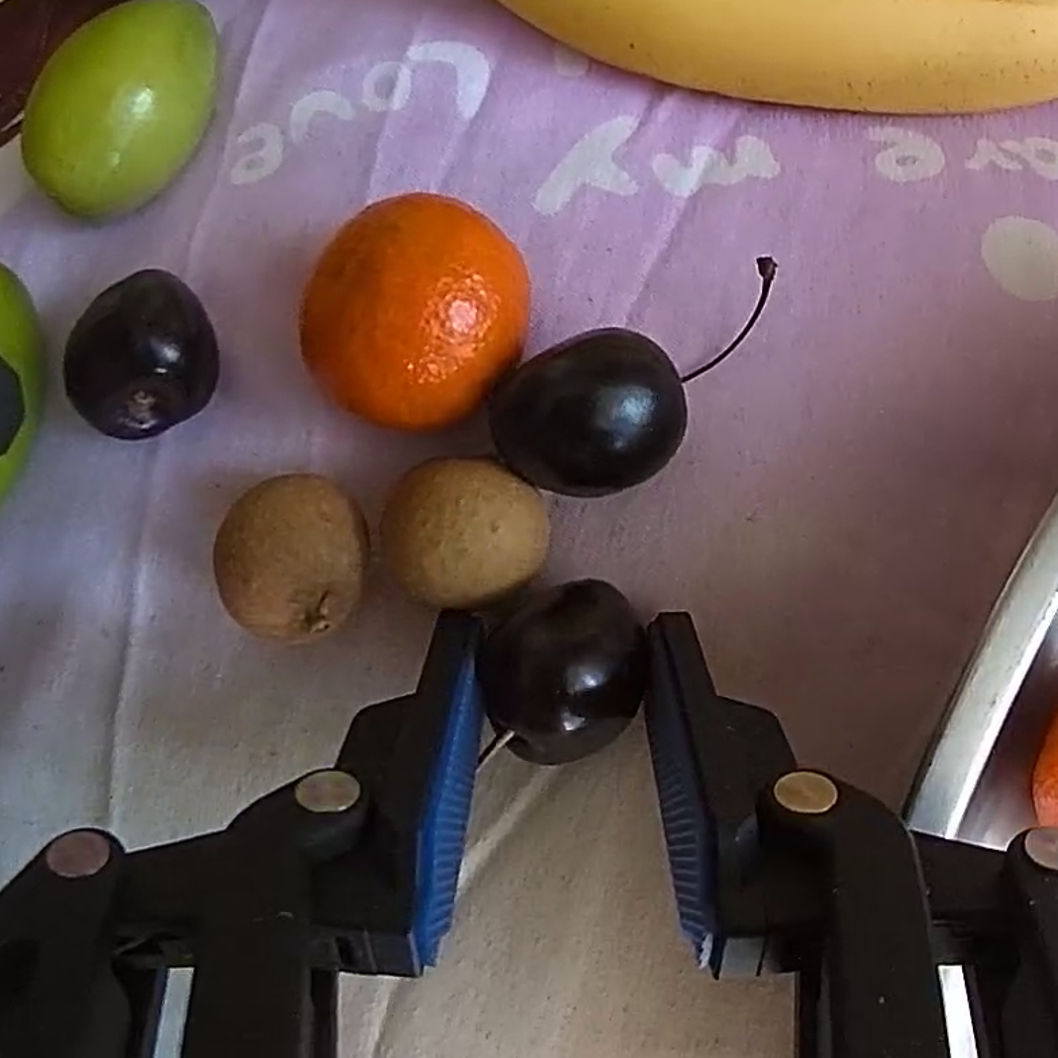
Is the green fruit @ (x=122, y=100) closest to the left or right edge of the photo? left
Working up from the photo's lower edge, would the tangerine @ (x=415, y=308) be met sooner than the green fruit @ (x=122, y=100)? yes
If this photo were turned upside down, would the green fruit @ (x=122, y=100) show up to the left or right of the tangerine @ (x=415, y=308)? right
